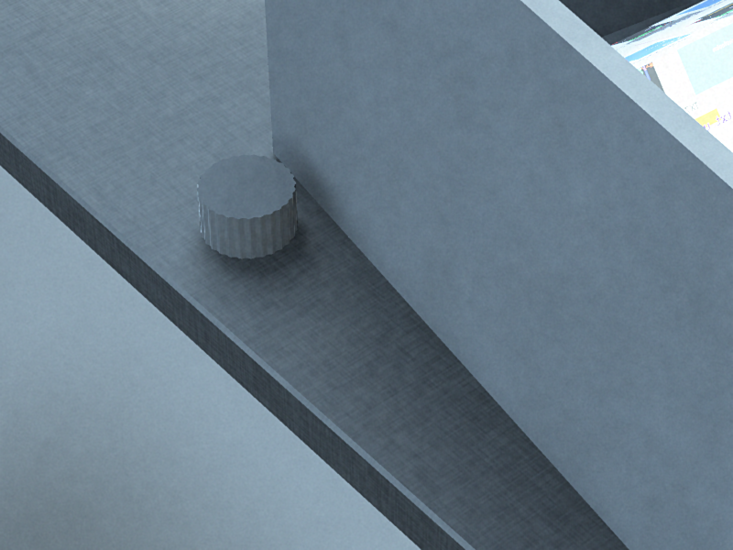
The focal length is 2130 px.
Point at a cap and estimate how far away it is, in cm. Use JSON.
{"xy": [247, 206], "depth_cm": 100.5}
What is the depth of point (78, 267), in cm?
200.6
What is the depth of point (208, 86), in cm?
111.3
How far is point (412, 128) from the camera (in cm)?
91.6
